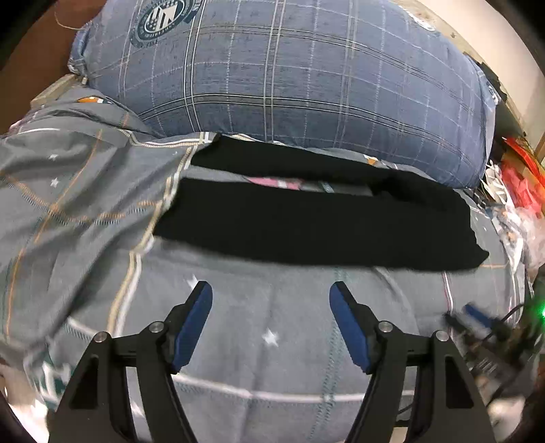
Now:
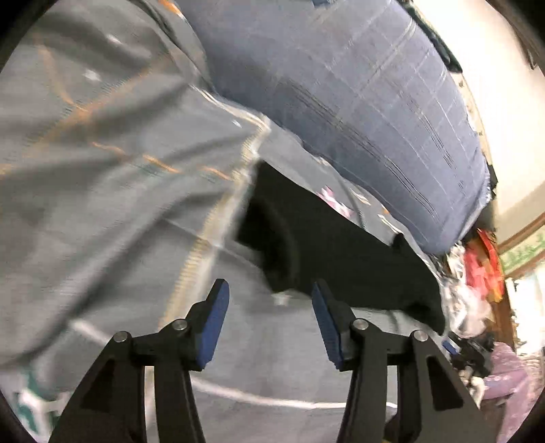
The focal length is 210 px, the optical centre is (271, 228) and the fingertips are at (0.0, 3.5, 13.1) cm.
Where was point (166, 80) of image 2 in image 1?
[105, 154]
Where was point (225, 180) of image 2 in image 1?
[152, 206]
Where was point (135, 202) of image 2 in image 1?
[97, 245]
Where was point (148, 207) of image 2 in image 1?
[100, 245]
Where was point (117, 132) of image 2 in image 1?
[86, 205]
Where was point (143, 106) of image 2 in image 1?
[90, 182]
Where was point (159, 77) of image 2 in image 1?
[99, 156]
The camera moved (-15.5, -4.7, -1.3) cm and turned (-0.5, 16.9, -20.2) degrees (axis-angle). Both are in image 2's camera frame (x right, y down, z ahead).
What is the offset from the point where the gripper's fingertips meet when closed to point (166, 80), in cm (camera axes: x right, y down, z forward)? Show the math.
Same point in image 1: (105, 154)
Lens distortion: too large to triangulate
Depth by eye ≈ 18.1 cm
Right of the camera ≈ -12.6 cm
Down from the camera ≈ -17.8 cm
Offset = (right, down, depth) - fingertips = (-12.6, -17.8, 18.1) - (0.0, 3.5, 13.1) = (-12.6, -21.3, 5.0) cm
Is that point where the fingertips would close? no
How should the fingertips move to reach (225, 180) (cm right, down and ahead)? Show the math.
Same point in image 1: (152, 206)
Lens distortion: too large to triangulate
Depth by eye ≈ 20.5 cm
Right of the camera ≈ -4.6 cm
Down from the camera ≈ -4.9 cm
Offset = (right, down, depth) - fingertips = (-4.6, -4.9, 20.5) - (0.0, 3.5, 13.1) = (-4.6, -8.4, 7.4) cm
Is that point where the fingertips would close? no
